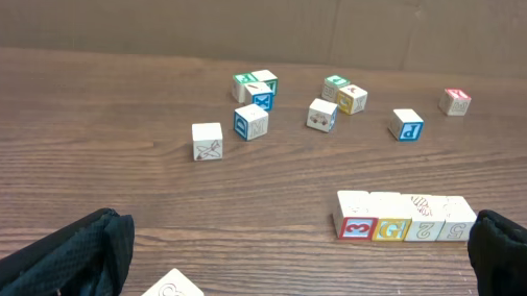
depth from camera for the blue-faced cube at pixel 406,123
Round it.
Estimated at 43 centimetres.
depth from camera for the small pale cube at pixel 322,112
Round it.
Estimated at 43 centimetres.
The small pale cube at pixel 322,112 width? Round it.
3 centimetres, roughly.
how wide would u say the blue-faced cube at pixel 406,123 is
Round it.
Looks like 4 centimetres.
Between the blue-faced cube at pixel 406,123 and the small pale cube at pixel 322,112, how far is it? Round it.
approx 11 centimetres
